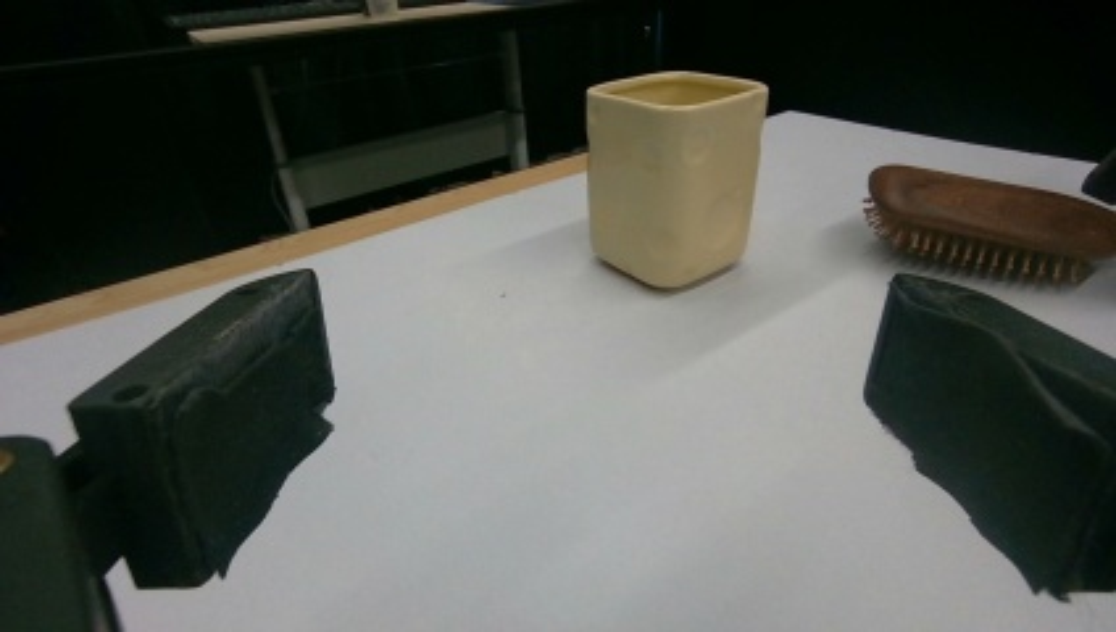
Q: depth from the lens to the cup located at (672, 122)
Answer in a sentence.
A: The cup located at (672, 122) is at a depth of 11.3 in.
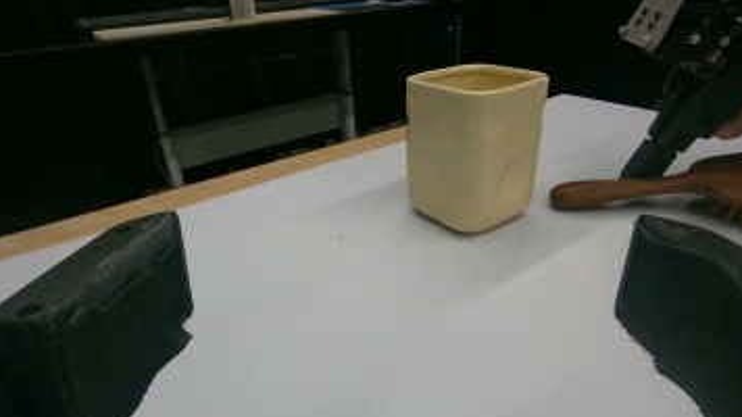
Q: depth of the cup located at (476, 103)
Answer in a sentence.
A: The cup located at (476, 103) is at a depth of 11.5 in.
